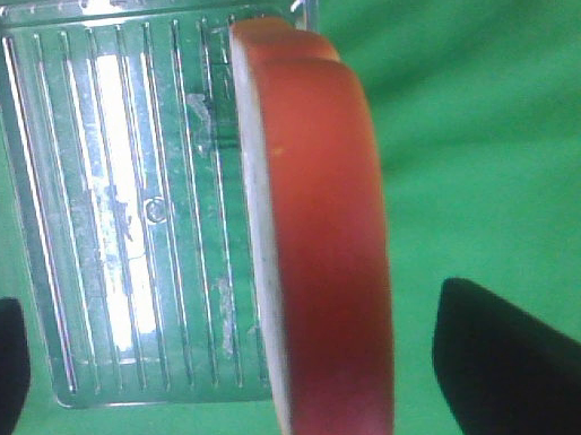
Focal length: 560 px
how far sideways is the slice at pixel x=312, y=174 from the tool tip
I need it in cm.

Roughly 1.4 cm to the right.

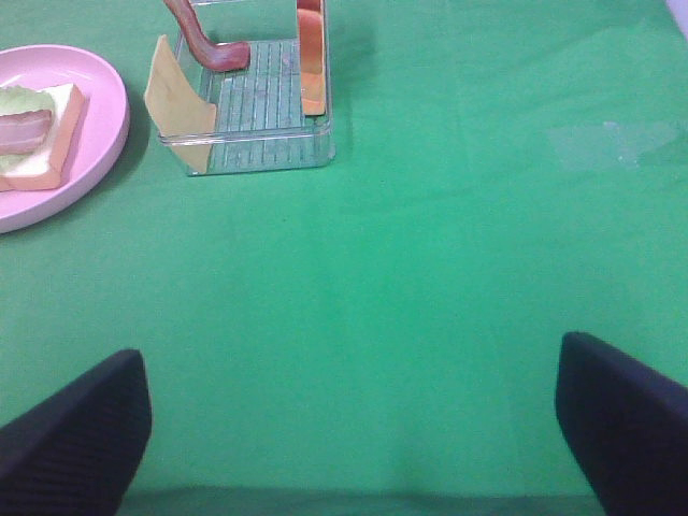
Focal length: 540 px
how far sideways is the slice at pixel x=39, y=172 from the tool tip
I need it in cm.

Roughly 22.9 cm to the left.

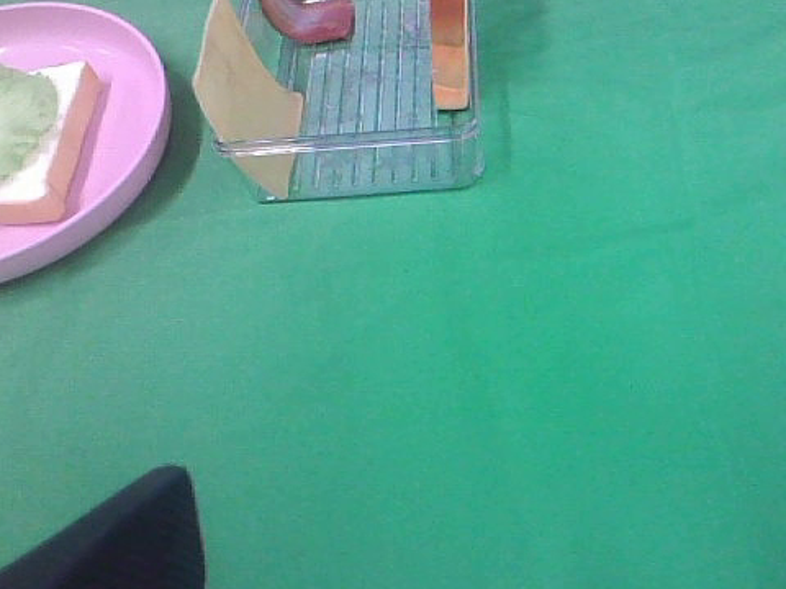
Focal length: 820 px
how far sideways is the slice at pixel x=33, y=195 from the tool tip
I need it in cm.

Roughly 22.9 cm to the left.

